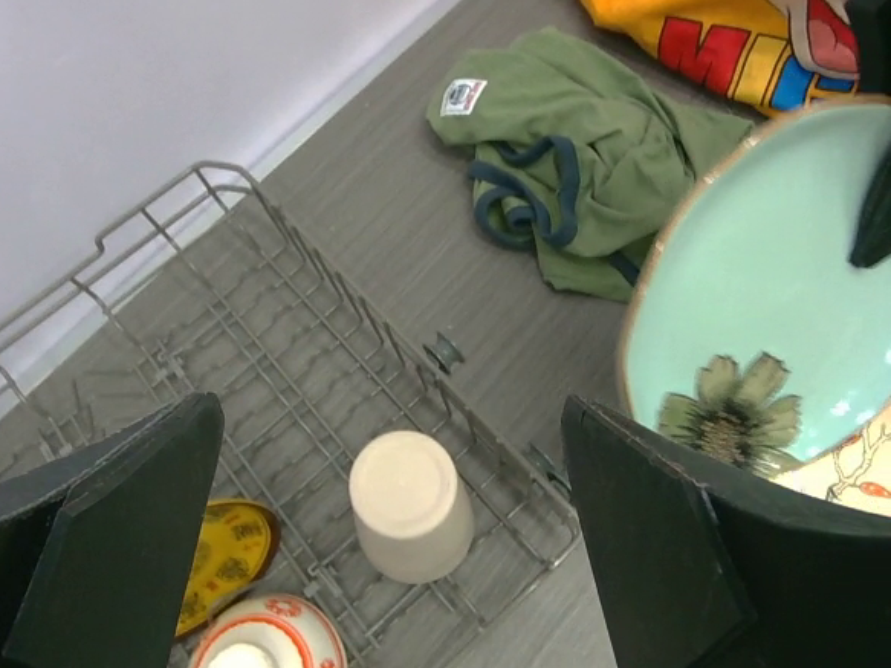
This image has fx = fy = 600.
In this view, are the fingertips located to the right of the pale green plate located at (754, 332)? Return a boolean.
False
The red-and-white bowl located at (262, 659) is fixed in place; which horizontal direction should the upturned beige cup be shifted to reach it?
Left
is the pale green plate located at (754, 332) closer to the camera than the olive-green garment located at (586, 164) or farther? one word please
Closer
